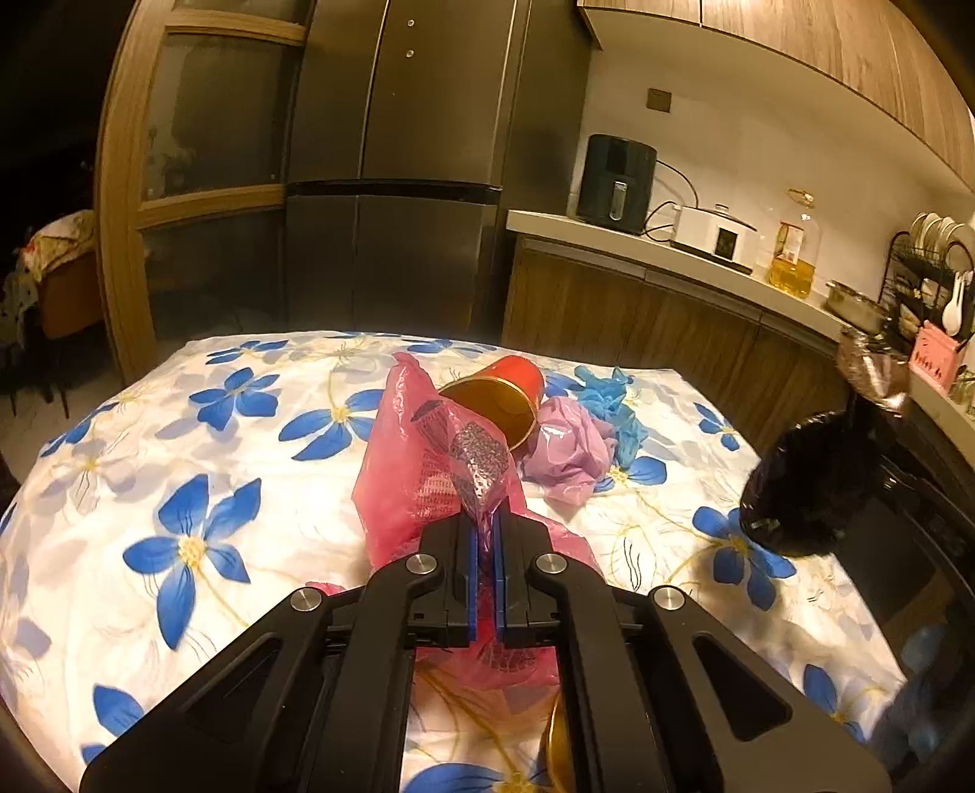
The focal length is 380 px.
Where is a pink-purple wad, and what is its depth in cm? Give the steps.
Position in the image: (570, 450)
Opposite edges: (530, 438), (610, 465)
Size in pixels = √((610 - 530)² + (465 - 438)²) = 84 px
Actual size ≈ 5.6 cm
Depth = focal length · actual size / size in pixels = 380 · 5.6 / 84 = 25.3 cm
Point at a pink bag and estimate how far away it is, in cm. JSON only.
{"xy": [434, 458], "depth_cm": 11.3}
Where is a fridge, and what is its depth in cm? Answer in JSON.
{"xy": [438, 116], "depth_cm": 65.3}
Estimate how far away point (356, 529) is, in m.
0.195
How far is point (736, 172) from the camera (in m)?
0.914
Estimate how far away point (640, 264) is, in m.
0.752
